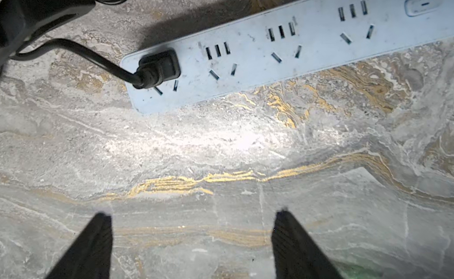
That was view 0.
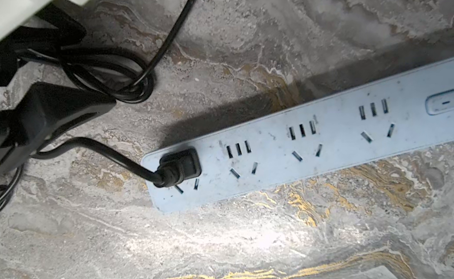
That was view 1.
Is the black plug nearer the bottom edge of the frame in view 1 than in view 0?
yes

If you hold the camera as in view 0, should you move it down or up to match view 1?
up

